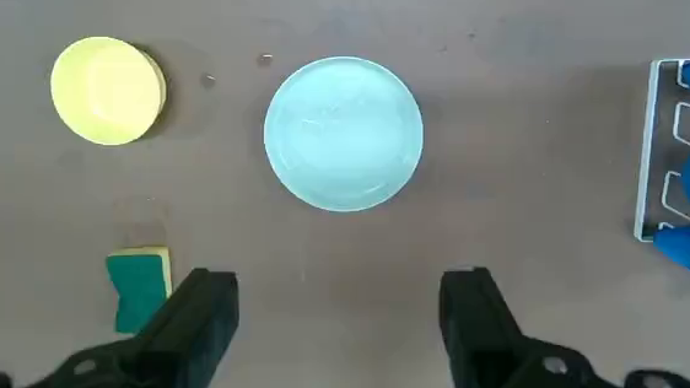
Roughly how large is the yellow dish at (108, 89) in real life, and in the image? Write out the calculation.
Real size ≈ 11.6 cm
Edge pixels: (83, 138), (129, 44)
Size in pixels = √((129 - 83)² + (138 - 44)²) = 105 px
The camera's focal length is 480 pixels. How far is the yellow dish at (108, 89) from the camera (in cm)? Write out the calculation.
Distance = focal length · real size / size in pixels = 480 · 11.6 / 105 = 53.0 cm
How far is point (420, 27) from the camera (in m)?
0.547
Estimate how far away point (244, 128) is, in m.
0.569
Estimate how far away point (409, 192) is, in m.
0.586
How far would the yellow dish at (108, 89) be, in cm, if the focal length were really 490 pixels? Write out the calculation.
Distance = focal length · real size / size in pixels = 490 · 11.6 / 105 = 54.1 cm
